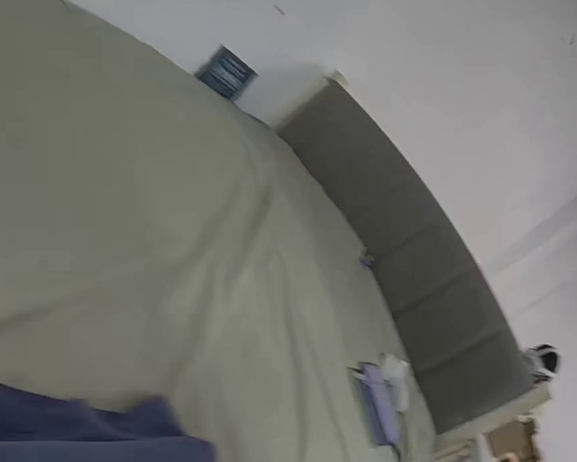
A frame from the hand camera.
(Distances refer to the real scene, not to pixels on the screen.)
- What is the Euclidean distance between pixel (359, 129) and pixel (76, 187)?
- 1.080 m
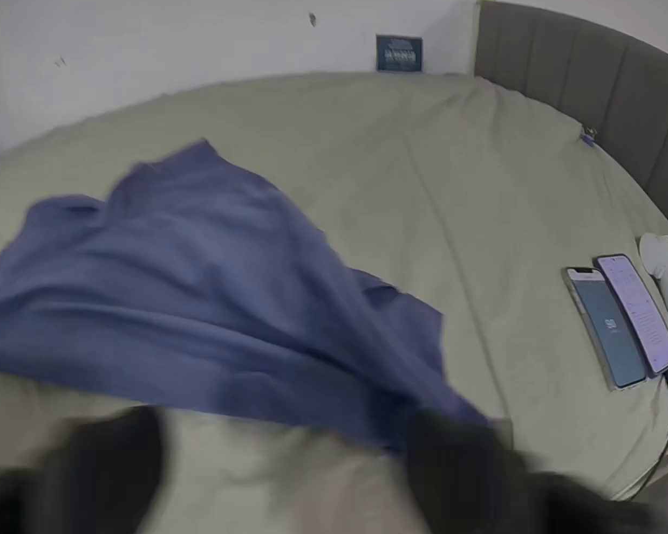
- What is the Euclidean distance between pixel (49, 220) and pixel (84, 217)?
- 0.092 m
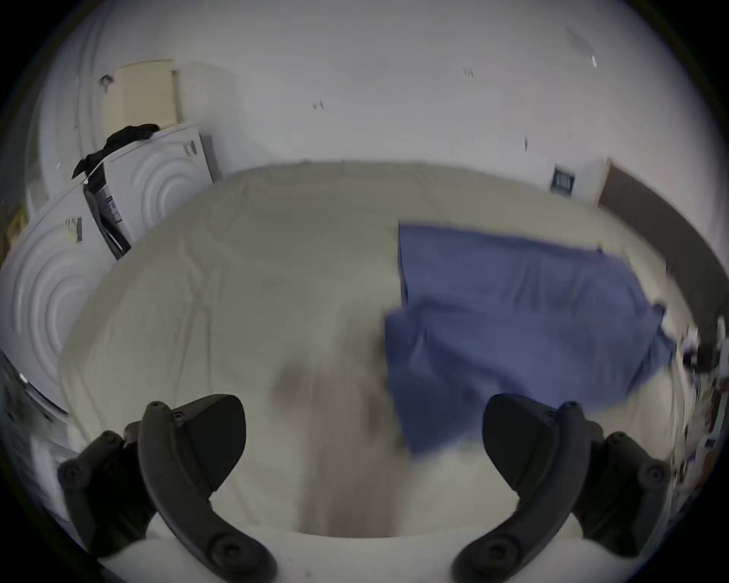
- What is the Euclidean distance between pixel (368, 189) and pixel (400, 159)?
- 0.137 m
